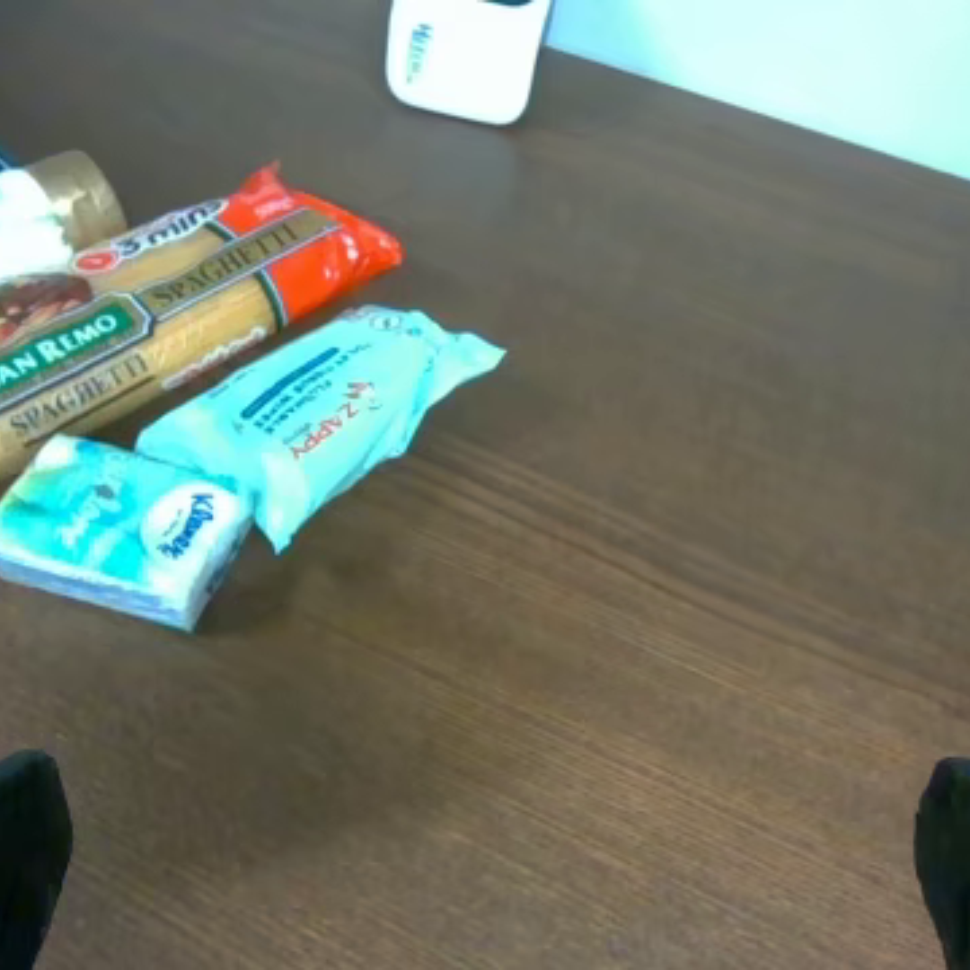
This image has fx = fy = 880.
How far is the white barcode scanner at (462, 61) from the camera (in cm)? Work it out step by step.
Physical size ≈ 9.1 cm
Edge pixels: (386, 61), (534, 61)
Size in the image = 534 - 386 = 148 px
Distance from the camera = focal length * physical size / size in the image = 880 * 9.1 / 148 = 54.1 cm
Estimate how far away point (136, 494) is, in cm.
29.5
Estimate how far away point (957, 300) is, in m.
0.494
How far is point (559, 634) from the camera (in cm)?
31.9
